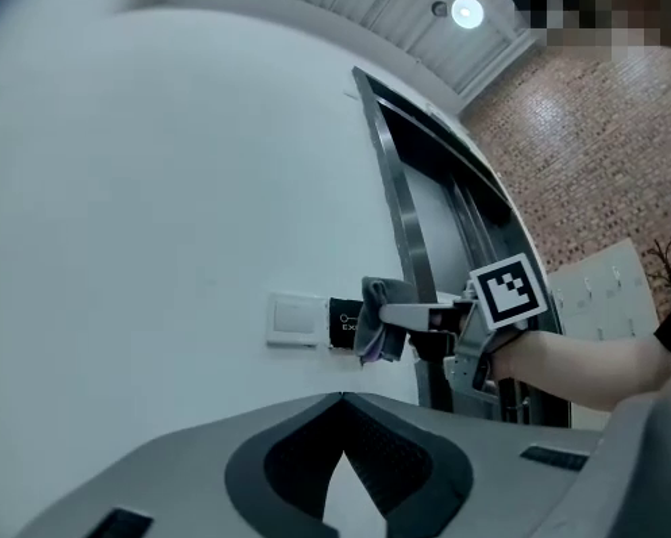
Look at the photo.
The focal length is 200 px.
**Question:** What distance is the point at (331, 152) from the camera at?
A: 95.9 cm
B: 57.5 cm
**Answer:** B

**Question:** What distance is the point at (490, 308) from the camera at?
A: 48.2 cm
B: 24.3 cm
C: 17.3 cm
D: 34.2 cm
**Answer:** C

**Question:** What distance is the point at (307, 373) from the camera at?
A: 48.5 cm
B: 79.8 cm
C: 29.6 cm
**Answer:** C

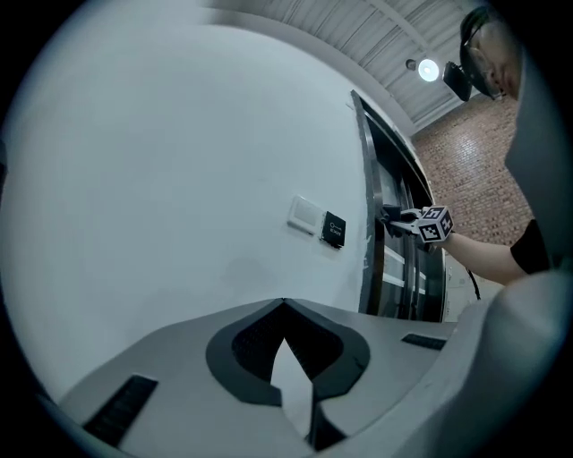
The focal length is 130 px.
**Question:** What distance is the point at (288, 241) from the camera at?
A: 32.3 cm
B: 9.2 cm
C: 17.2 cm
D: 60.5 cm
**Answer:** A

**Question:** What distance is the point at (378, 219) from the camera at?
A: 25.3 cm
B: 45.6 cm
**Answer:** B

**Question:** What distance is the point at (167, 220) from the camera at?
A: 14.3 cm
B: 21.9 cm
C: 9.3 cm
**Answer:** B

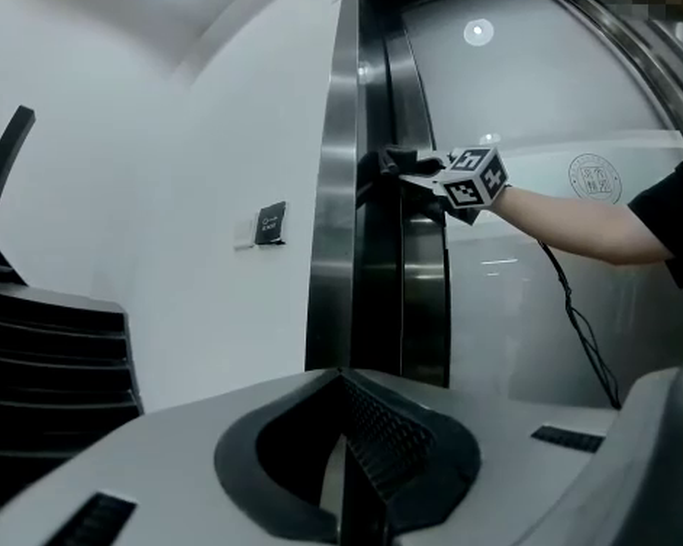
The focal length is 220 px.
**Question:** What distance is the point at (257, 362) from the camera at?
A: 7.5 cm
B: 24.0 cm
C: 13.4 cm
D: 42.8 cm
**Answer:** D

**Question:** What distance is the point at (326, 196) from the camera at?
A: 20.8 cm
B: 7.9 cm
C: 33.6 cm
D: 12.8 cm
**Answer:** C

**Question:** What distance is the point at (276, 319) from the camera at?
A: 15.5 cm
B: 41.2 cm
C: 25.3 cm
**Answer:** B

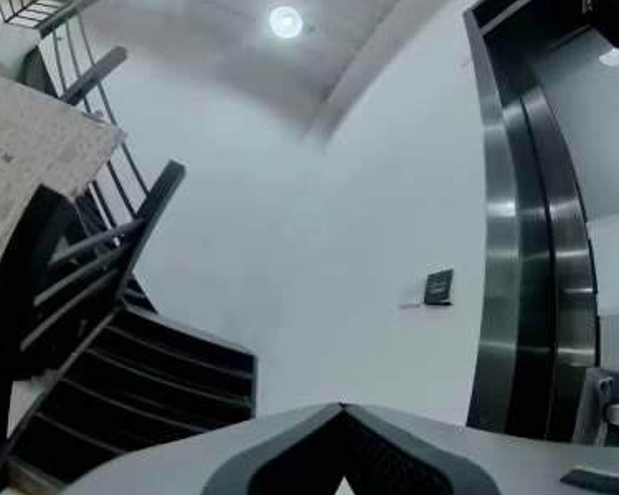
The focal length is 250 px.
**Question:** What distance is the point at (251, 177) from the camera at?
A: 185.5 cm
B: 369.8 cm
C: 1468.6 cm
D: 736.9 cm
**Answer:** B

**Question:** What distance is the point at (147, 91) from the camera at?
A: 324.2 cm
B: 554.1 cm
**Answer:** A

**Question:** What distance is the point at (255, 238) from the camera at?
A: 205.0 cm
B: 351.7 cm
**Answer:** B

